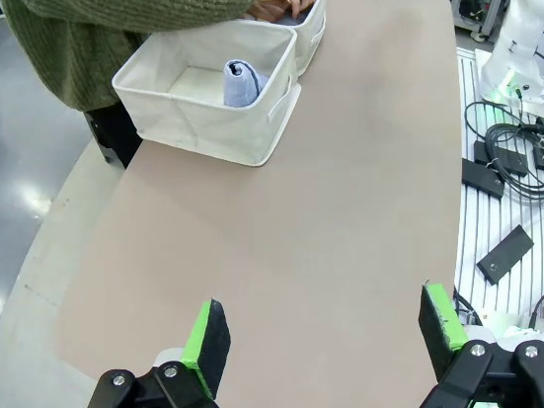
Please compare the spot at pixel column 166, row 333 and the spot at pixel column 153, row 404 and say which is nearer to the camera.
The spot at pixel column 153, row 404.

Camera distance of the spot at pixel column 351, row 353?
46.0 centimeters.

Is the spot at pixel column 237, row 308 nearer to the camera than the spot at pixel column 0, row 210, or the other way round?
The spot at pixel column 237, row 308.

The spot at pixel column 16, row 173 and the spot at pixel column 274, row 98: which of them is farther from the lens?
The spot at pixel column 16, row 173.

